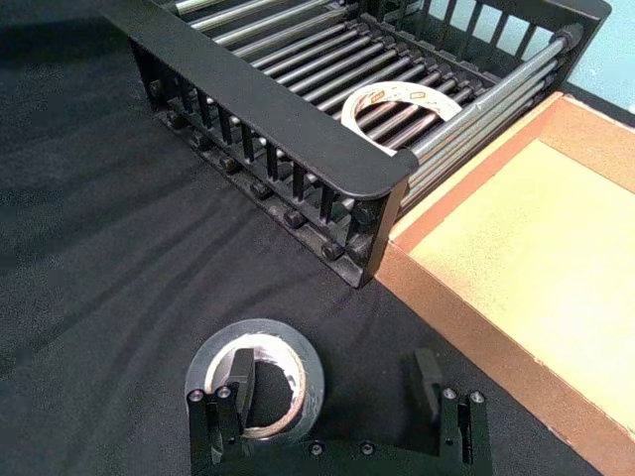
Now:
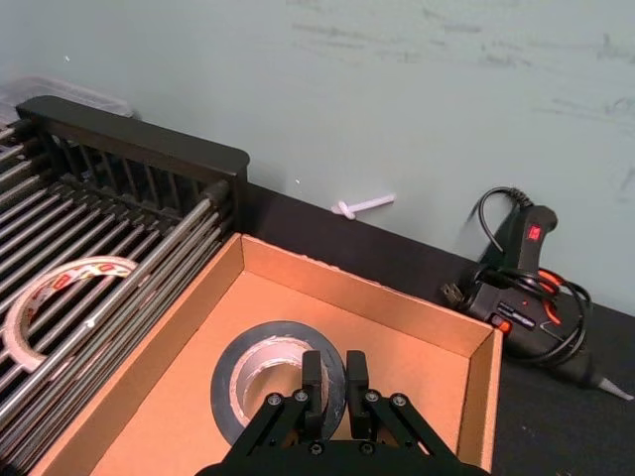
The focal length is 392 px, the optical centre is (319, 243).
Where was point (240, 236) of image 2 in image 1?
[561, 96]
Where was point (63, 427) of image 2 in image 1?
[421, 196]
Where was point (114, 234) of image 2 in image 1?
[413, 73]
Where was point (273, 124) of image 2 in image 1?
out of view
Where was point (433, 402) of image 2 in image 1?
out of view
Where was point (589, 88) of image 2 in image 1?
out of view
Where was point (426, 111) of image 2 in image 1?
out of view
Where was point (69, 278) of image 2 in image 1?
[384, 95]
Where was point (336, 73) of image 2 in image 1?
out of view
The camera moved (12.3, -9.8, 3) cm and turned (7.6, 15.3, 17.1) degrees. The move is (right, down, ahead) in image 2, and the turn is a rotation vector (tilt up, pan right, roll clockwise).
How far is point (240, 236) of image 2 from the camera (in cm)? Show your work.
In image 1: (561, 96)
Lens distortion: small
Without the rotation = (561, 96) rotated by (-7.6, -15.3, -17.1) degrees = (391, 123)
Disparity in x = 391 - 240 = 151 px
Pixels from centre = 391 - 319 = 72 px
Depth = (focal length · move right - pixels from centre · move ahead) / disparity = (392 · 12.3 - 72 · 3) / 151 = (4821.6 - 216) / 151 = 4605.6 / 151 = 30.5 cm
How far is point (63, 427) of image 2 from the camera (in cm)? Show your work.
In image 1: (421, 196)
Lens distortion: small
Without the rotation = (421, 196) rotated by (-7.6, -15.3, -17.1) degrees = (305, 237)
Disparity in x = 305 - 63 = 242 px
Pixels from centre = 305 - 319 = -14 px
Depth = (focal length · move right - pixels from centre · move ahead) / disparity = (392 · 12.3 - (-14) · 3) / 242 = (4821.6 - (-42)) / 242 = 4863.6 / 242 = 20.1 cm
